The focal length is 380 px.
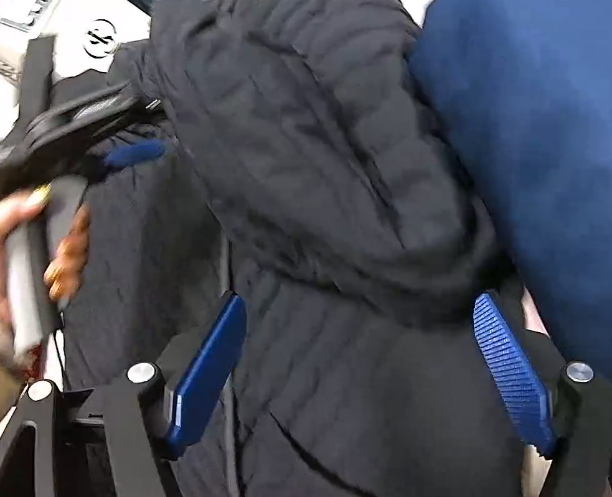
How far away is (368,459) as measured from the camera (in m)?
0.218

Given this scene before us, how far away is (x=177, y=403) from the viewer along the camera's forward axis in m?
0.074

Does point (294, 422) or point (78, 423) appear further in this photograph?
point (294, 422)

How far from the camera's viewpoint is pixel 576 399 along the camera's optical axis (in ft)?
0.201

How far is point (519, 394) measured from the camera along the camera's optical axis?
78 mm

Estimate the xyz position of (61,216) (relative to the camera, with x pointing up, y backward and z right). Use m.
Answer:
(0.014, -0.219, -0.167)

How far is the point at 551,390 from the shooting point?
0.068 meters

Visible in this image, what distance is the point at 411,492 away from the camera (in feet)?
0.651

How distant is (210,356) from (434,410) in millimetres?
166

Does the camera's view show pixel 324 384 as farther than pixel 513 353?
Yes

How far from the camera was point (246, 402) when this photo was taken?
0.896ft

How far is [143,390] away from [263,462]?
22.6cm

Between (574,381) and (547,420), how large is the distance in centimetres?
1.1

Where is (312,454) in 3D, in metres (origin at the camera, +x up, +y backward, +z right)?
(-0.145, -0.238, -0.001)

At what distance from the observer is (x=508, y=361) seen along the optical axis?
8.7 centimetres

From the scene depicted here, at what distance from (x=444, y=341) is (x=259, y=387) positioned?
13.9cm

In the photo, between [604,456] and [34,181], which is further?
[34,181]
